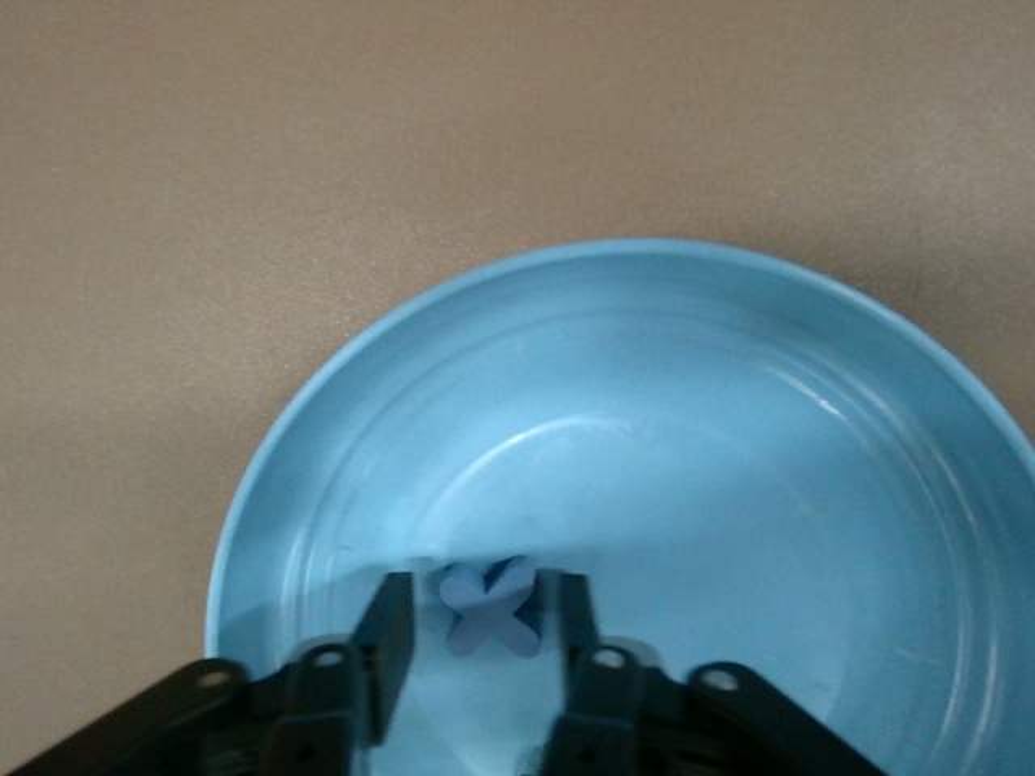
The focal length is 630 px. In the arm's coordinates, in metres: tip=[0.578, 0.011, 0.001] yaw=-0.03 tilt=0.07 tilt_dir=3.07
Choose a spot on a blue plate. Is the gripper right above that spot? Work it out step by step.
Blue plate: at (785, 489)
Where the gripper would land: (483, 631)
Offset right in the picture ≈ 0.078 m
Offset up in the picture ≈ 0.037 m
Picture right, in the arm's axes = (cos(yaw), sin(yaw)) = (cos(-0.03), sin(-0.03)) = (1.000, -0.030)
Picture up, in the arm's axes = (-sin(yaw), cos(yaw)) = (0.030, 1.000)
Move = offset right × picture right + offset up × picture up = 0.078 × (1.000, -0.030) + 0.037 × (0.030, 1.000) = (0.079, 0.035) m
Goal = tip + move = (0.578, 0.011) + (0.079, 0.035) = (0.657, 0.046) m
Length of the move = √(0.079² + 0.035²) = 0.086 m
Lined up (within 0.02 m)? 0.086 ≥ 0.02, so no
